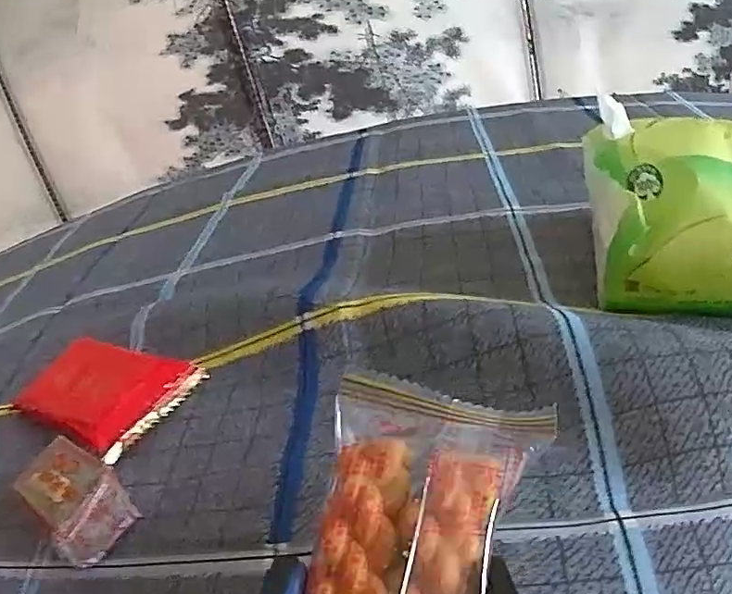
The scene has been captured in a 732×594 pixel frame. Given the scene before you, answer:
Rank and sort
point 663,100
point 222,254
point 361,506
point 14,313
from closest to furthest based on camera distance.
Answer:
point 361,506, point 222,254, point 14,313, point 663,100

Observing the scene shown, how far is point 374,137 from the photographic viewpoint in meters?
0.530

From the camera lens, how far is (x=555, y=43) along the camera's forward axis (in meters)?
0.978

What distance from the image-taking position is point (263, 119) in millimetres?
990

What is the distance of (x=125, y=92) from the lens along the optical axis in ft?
3.116

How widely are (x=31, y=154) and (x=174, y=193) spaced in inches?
27.56

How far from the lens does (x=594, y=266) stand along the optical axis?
0.869ft

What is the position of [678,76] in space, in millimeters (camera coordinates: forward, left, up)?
(983, -614, 485)

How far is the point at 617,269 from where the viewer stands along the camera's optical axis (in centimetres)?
20.9

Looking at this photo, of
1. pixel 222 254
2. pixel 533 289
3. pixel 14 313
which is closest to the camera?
pixel 533 289

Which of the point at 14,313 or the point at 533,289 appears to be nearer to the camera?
the point at 533,289

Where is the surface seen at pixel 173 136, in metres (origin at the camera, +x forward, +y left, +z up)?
(1.002, 0.353, 0.312)

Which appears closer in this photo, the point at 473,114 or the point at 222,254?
the point at 222,254

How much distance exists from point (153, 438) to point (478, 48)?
0.960 meters

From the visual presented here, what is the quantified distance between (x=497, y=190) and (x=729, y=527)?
269 mm

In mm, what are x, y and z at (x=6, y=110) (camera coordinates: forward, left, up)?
(944, 704, 414)

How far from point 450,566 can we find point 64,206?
119.6cm

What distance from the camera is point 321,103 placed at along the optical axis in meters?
0.986

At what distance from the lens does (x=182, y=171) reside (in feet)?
3.429

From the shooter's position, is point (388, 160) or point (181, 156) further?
point (181, 156)

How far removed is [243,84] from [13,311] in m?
0.657

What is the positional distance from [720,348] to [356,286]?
174 millimetres

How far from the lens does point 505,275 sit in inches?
10.76
